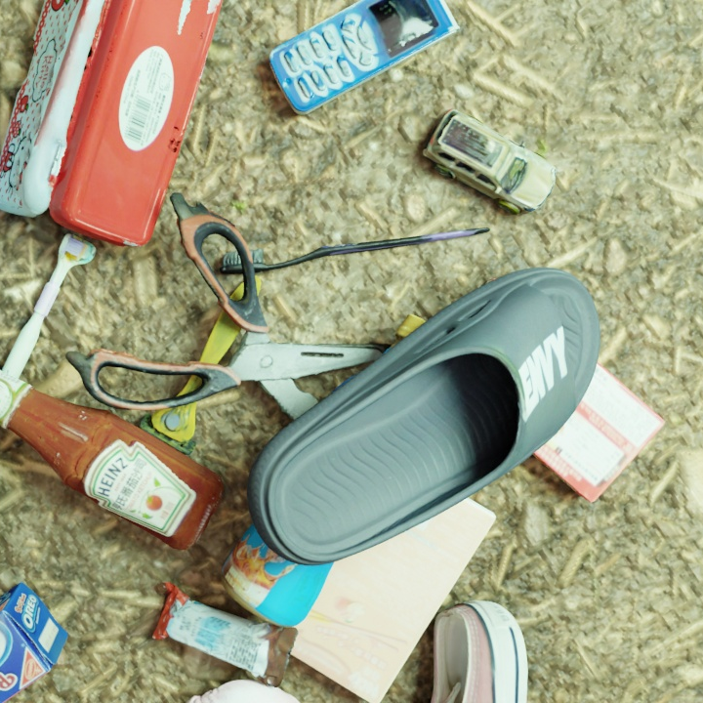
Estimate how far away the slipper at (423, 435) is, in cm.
53.3
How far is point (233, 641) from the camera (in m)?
0.61
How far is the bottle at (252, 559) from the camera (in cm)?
59.3
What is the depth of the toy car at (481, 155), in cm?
60.5
